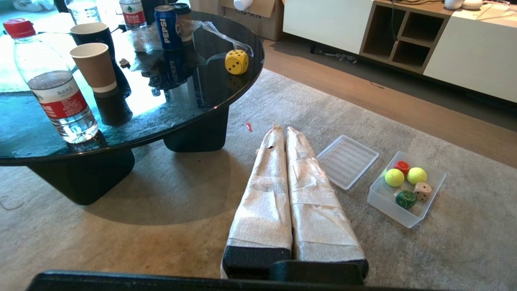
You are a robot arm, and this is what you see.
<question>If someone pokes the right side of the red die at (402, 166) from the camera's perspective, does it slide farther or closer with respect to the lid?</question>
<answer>closer</answer>
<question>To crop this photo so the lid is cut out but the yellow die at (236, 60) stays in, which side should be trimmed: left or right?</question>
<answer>left</answer>
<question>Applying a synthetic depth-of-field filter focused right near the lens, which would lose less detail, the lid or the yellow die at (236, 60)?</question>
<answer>the lid</answer>
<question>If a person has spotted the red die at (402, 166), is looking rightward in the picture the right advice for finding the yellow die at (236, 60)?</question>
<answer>no</answer>
